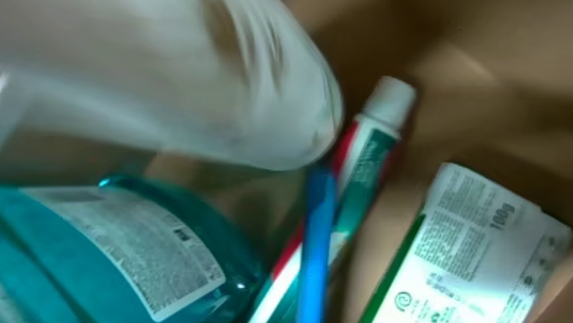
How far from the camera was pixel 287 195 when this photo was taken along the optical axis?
21.8 cm

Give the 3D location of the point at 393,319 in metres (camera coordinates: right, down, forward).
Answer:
(0.041, 0.061, 0.176)

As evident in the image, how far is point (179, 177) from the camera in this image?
8.98 inches

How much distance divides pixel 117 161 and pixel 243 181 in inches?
2.09

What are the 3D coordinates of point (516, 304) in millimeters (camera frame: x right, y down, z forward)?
(87, 54, 167)

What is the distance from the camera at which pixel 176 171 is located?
0.23 metres

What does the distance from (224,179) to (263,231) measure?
0.03 m

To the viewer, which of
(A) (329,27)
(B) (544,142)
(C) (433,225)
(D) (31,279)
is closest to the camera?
(D) (31,279)

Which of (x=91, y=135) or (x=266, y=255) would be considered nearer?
(x=91, y=135)

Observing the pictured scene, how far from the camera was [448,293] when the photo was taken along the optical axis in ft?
0.56

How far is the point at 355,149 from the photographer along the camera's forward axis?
192 millimetres

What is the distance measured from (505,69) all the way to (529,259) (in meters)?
0.08

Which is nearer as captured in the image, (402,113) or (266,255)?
(402,113)

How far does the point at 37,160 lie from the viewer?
159mm

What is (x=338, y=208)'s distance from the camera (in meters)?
0.19

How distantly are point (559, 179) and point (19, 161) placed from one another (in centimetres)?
20.2

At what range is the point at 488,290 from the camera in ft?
0.56

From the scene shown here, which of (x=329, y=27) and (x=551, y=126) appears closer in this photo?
(x=551, y=126)

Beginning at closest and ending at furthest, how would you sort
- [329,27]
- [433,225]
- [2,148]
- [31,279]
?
1. [31,279]
2. [2,148]
3. [433,225]
4. [329,27]

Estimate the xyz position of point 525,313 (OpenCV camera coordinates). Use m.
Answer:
(0.090, 0.057, 0.167)

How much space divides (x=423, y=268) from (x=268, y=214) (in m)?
0.08

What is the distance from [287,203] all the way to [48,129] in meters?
0.10

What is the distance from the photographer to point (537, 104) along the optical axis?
0.19 metres
